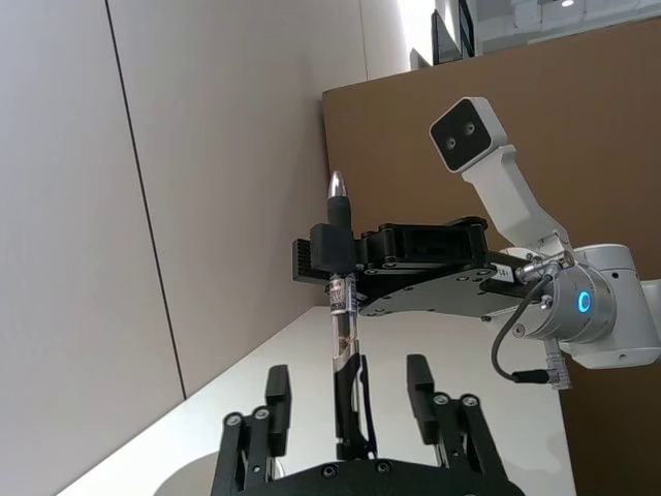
What's the distance to point 2,118 from the camera position? Report lengths in cm. Number only. -> 39.4
Give an estimate of the distance between point 395,109 and point 222,104. Report lengths in cm. Number only. -> 38.1
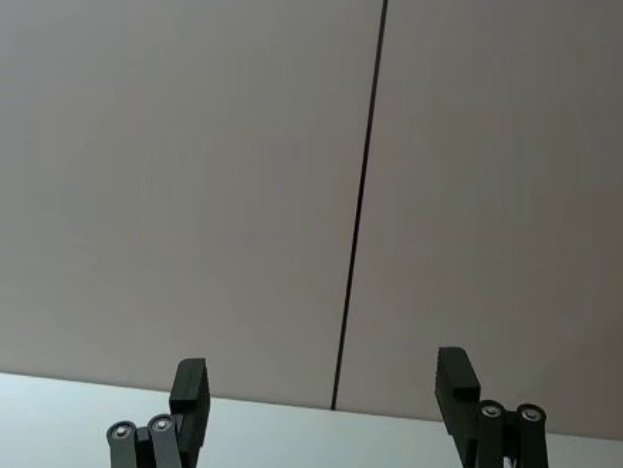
What's the distance to point 434,27 from the camera position? Report lengths in cm. Number only. -> 44.8
Give an estimate of the distance between point 544,244 and point 44,292. Report lengths in cm. Number only. -> 46.3
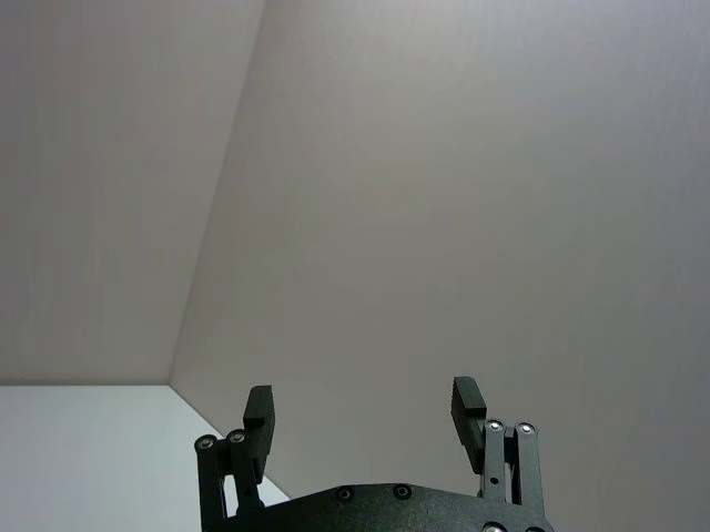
What's the distance to point 121,121 from the camera position? Report lengths in cm. Number only. -> 63.3
Give an estimate of the distance between point 592,147 and point 121,121. Report lengths in cm. Number only. -> 61.3
